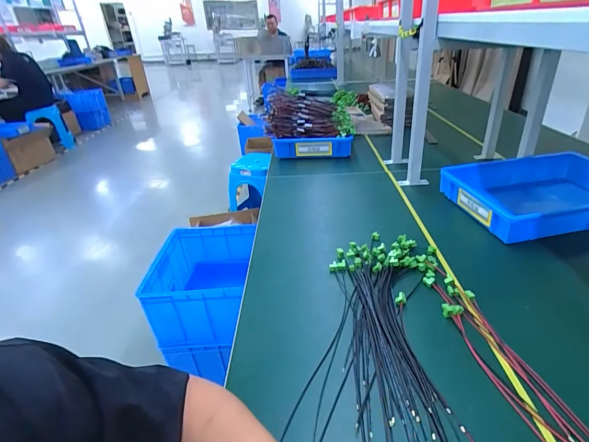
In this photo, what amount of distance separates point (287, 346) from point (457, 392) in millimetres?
251

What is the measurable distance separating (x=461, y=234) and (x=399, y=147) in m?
0.475

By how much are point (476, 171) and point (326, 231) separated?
466 mm

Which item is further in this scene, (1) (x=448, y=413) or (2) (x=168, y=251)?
(2) (x=168, y=251)

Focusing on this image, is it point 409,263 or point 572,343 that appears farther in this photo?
point 409,263

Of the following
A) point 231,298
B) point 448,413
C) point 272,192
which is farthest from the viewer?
point 231,298

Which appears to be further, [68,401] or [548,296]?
[548,296]

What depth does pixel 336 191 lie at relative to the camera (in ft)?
3.183

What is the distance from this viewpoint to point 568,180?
3.053ft

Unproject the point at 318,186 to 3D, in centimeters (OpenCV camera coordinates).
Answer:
(7.2, -9.9, 99.0)

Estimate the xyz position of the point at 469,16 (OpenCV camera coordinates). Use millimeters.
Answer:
(349, -408, 657)

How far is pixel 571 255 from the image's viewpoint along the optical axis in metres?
0.663

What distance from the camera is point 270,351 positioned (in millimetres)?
554

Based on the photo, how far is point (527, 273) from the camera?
605mm

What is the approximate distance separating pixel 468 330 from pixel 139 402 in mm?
456

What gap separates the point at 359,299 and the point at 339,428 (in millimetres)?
219

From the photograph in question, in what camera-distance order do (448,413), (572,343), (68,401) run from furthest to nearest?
(572,343) → (448,413) → (68,401)

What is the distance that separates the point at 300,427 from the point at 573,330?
435mm

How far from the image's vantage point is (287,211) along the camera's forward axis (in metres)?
0.886

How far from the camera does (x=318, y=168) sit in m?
1.134

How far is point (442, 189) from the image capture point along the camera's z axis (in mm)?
898

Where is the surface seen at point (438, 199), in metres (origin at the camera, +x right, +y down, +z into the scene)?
(0.404, -0.060, 0.934)

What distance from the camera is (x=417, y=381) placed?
0.454 m
